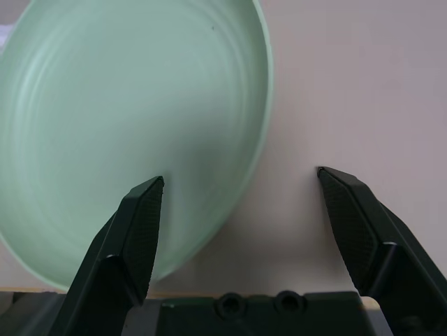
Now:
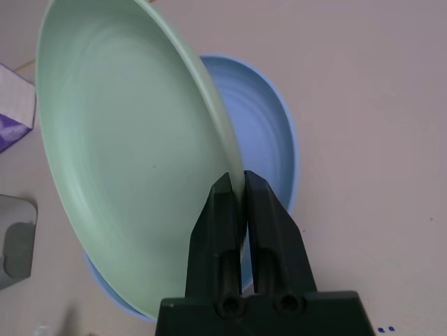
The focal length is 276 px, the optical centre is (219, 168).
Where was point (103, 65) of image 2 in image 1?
out of view
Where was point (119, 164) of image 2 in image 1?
out of view
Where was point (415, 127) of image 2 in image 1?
out of view
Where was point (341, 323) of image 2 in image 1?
on the gripper
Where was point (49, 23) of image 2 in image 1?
out of view
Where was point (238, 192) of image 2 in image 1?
moved
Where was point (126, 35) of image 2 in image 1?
out of view
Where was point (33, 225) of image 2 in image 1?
out of view
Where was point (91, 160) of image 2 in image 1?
out of view
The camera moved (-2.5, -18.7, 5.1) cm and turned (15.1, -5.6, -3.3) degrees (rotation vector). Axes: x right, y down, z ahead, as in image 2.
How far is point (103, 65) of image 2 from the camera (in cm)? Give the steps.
Match in image 1: out of view, so can't triangulate
Estimated depth ~ 16.9 cm
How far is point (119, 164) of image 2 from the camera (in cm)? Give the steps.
Match in image 1: out of view, so can't triangulate
Estimated depth ~ 19.2 cm
